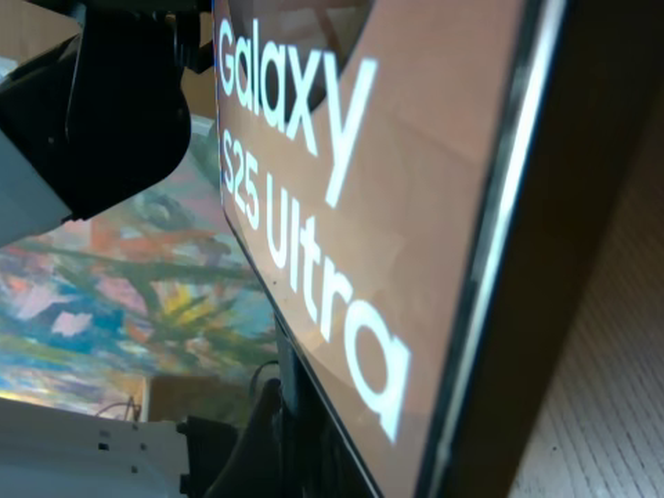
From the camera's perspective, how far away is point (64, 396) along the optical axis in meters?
1.53

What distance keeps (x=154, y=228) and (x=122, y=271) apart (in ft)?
0.60

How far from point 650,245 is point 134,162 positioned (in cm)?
24.3

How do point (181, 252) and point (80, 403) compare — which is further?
point (80, 403)

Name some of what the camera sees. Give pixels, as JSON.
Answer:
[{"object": "phone", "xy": [408, 180]}]

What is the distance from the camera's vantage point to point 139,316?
1191 mm

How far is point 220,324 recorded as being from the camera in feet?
4.27

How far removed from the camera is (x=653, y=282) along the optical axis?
22.9cm

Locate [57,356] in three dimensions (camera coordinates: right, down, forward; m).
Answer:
(-0.833, 0.326, 1.289)

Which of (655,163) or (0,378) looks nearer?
(655,163)

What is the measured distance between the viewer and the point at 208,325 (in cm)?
129.9

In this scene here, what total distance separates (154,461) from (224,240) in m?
0.69

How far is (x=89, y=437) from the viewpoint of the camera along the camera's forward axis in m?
0.31

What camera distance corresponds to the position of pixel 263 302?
123.4 cm

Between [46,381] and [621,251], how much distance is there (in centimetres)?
166.7

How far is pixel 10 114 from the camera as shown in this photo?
15.3cm

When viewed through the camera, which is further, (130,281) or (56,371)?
(56,371)

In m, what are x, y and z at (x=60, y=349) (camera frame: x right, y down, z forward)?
(-0.807, 0.298, 1.262)
